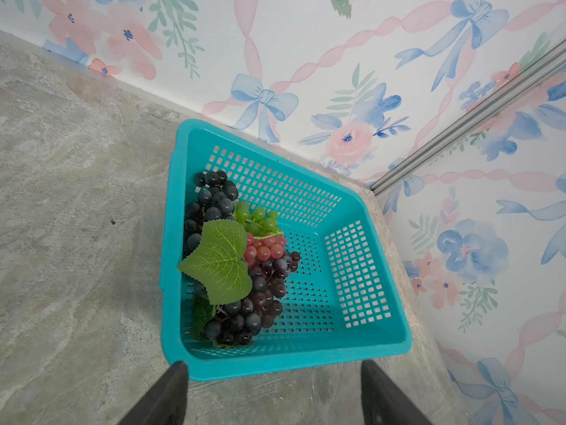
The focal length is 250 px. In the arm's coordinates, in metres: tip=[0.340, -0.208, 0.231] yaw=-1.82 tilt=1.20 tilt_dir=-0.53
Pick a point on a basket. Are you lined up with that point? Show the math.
Basket: at (349, 248)
Spot straight below the gripper: (144, 406)
Error right in the image ≈ 0.273 m
Error up in the image ≈ 0.233 m
Image right, in the arm's axes = (cos(yaw), sin(yaw)) = (cos(-1.82), sin(-1.82)) = (-0.247, -0.969)
Image up, in the arm's axes = (-sin(yaw), cos(yaw)) = (0.969, -0.247)
Move = error right × image right + error up × image up = 0.273 × (-0.247, -0.969) + 0.233 × (0.969, -0.247) = (0.158, -0.322) m
New position = tip + move = (0.340, -0.208) + (0.158, -0.322) = (0.498, -0.530) m
Distance to move = √(0.158² + (-0.322)²) = 0.359 m
Lined up (within 0.02 m)? 0.359 ≥ 0.02, so no
